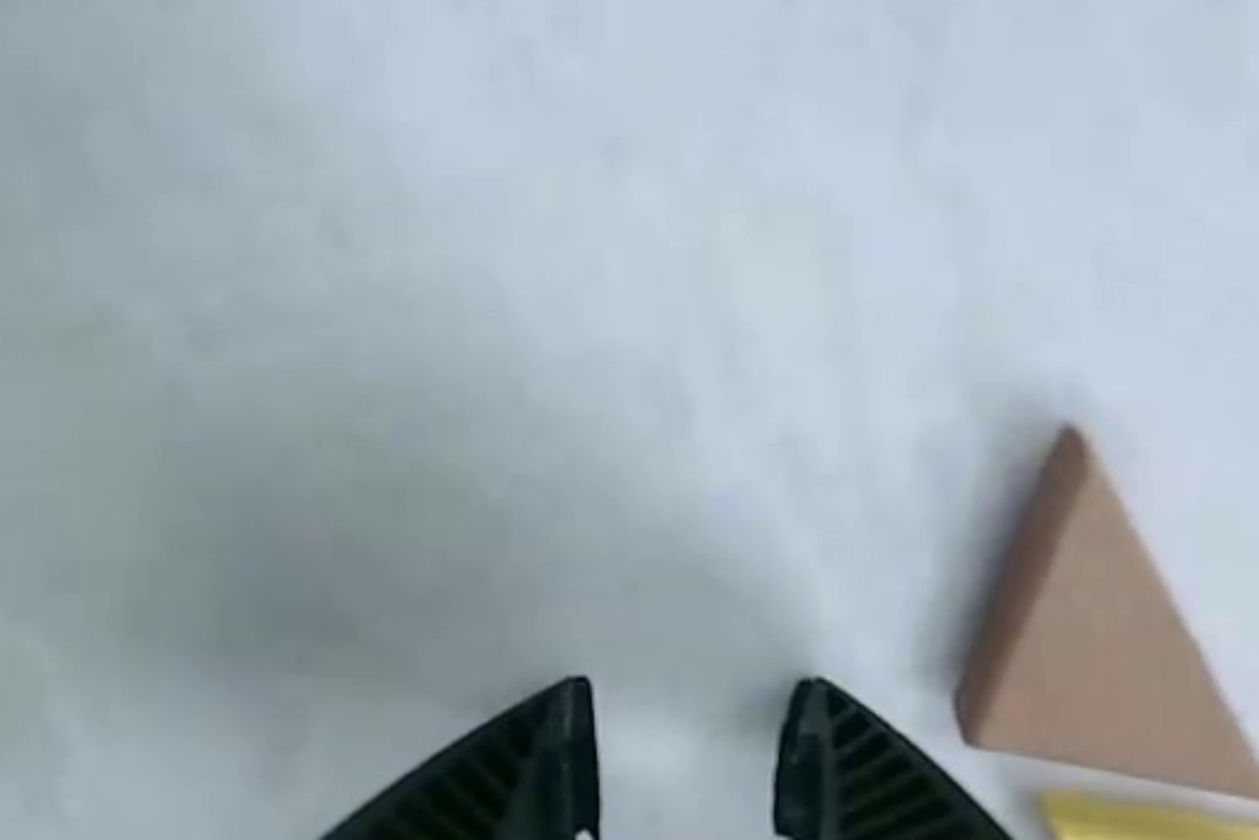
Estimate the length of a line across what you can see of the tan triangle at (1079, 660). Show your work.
Real size: about 2.4 cm
Opposite edges: (959, 724), (1178, 608)
Apparent size = sqrt((1178 - 959)^2 + (724 - 608)^2) = 248 px
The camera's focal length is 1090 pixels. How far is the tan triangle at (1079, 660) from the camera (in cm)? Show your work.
Distance = focal length * real size / apparent size = 1090 * 2.4 / 248 = 10.5 cm
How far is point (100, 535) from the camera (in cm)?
11.7
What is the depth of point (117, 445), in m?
0.112
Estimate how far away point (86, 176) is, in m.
0.099
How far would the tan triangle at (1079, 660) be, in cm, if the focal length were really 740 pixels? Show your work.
Distance = focal length * real size / apparent size = 740 * 2.4 / 248 = 7.2 cm
